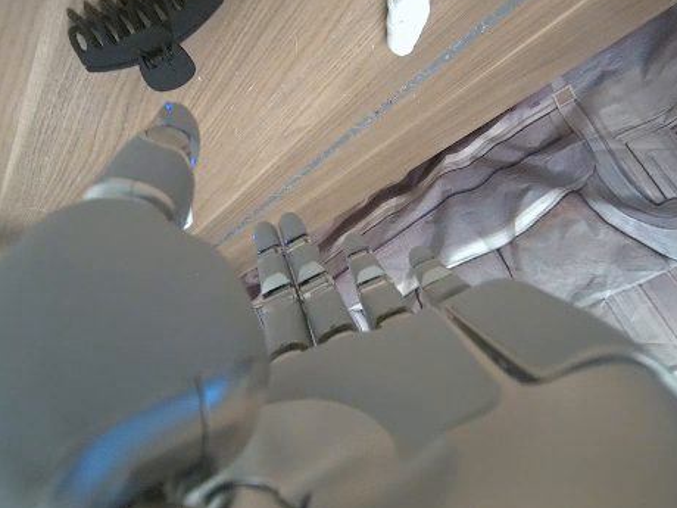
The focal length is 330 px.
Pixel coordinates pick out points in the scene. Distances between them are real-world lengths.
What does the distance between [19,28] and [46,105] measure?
2.84 inches

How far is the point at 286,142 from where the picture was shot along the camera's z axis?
0.46 metres

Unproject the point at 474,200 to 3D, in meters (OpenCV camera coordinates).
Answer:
(0.261, -0.094, 0.655)

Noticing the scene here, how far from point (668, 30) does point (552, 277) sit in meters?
0.36

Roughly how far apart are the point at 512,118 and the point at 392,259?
0.33 metres

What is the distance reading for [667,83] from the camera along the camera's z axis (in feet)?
1.67

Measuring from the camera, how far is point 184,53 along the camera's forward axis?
22.4cm

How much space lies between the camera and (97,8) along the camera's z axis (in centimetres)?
22.4

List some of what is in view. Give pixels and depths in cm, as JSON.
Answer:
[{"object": "bandage", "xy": [406, 16], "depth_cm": 29.3}]

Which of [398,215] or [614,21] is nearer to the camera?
[614,21]

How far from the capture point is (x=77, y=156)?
1.121ft

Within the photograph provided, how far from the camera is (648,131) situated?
0.52 metres

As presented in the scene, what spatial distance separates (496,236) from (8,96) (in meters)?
0.68

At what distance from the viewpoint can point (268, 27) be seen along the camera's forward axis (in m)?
0.29

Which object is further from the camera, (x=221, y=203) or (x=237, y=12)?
(x=221, y=203)

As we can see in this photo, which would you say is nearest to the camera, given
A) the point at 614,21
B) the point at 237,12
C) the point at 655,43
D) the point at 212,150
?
the point at 237,12

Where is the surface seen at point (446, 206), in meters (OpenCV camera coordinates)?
(0.214, -0.086, 0.676)

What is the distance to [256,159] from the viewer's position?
1.548 feet
